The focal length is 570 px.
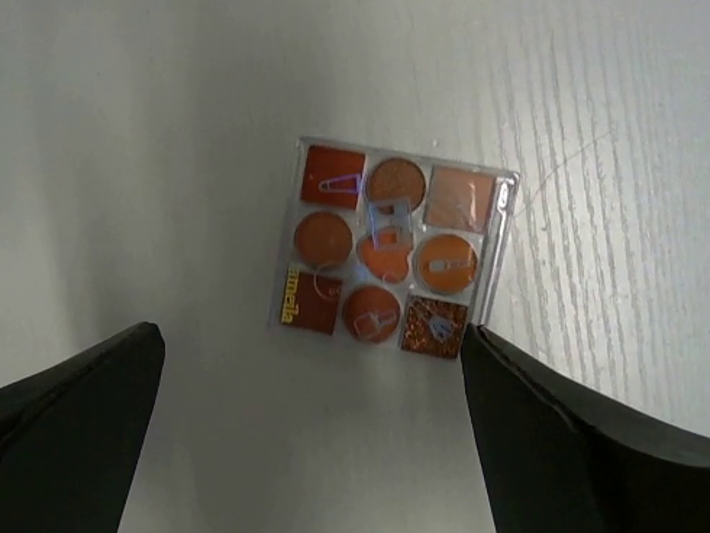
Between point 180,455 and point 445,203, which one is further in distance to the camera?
point 180,455

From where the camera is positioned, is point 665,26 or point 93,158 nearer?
point 665,26

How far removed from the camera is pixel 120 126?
19.8 centimetres

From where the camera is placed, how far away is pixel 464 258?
0.611 feet

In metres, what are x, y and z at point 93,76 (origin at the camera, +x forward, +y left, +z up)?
(0.197, 0.093, 0.067)

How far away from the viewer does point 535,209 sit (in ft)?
0.601

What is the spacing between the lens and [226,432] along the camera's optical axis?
20.3 centimetres

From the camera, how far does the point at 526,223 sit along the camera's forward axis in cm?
18.4

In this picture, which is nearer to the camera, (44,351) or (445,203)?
(445,203)

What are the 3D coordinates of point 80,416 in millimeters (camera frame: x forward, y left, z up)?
(101, 50, -27)

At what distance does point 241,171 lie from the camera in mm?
194

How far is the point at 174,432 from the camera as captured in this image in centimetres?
20.6

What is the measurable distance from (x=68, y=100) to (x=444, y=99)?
132 millimetres

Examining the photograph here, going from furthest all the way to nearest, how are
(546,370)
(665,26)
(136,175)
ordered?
1. (136,175)
2. (665,26)
3. (546,370)

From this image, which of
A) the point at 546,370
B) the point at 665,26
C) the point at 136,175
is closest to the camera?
the point at 546,370

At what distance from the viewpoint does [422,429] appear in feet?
0.637

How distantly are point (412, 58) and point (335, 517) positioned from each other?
16.0 centimetres

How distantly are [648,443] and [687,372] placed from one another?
12.6 cm

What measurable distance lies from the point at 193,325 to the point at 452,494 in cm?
10.8

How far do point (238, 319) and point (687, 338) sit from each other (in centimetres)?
14.7

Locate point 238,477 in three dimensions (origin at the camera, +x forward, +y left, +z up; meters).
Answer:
(0.204, 0.043, -0.077)

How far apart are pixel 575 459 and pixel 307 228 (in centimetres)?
12.6

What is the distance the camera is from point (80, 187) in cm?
20.2
